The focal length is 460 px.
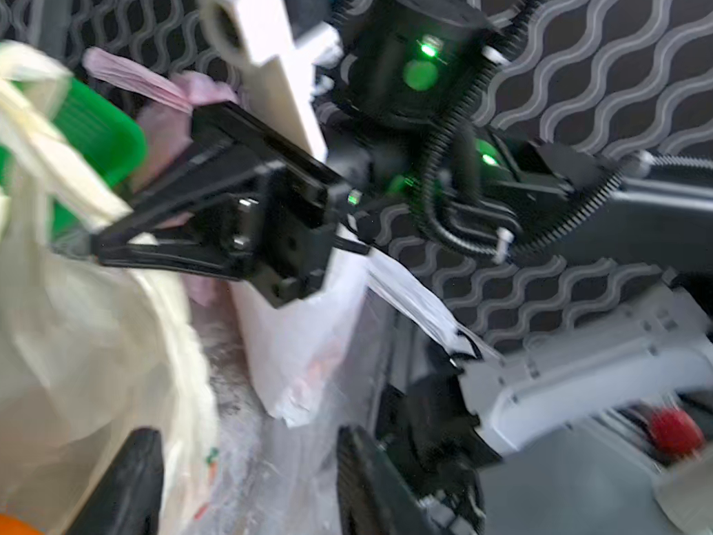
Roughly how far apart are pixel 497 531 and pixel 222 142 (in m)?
0.58

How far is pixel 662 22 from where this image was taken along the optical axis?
0.55 m

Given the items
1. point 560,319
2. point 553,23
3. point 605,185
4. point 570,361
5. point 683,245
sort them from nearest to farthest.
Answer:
point 605,185, point 683,245, point 570,361, point 553,23, point 560,319

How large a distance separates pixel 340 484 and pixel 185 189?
0.444ft

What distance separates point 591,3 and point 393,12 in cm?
43.7

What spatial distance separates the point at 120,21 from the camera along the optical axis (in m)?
0.67

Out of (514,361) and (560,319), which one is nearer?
(514,361)

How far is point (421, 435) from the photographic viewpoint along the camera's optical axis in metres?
0.49

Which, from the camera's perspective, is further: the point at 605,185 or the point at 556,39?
the point at 556,39

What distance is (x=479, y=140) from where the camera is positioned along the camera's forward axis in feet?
1.00

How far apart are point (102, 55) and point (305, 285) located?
0.48 metres

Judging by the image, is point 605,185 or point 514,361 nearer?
point 605,185

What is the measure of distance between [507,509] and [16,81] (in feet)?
2.25

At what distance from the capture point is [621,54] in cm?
57.4

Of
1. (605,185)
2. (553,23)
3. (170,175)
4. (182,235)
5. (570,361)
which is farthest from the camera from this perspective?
(553,23)

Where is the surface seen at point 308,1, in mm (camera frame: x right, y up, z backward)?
(-19, 99, -172)

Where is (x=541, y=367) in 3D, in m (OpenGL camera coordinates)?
(0.148, -0.074, -0.452)

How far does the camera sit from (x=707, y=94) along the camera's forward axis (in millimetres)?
580

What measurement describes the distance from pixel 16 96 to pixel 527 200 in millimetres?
265

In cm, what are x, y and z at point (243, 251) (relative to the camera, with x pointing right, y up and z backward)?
(-5.7, 0.8, -22.5)

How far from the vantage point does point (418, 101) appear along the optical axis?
0.25 m

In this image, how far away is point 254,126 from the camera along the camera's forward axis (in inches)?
8.78

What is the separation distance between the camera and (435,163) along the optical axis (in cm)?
26.9
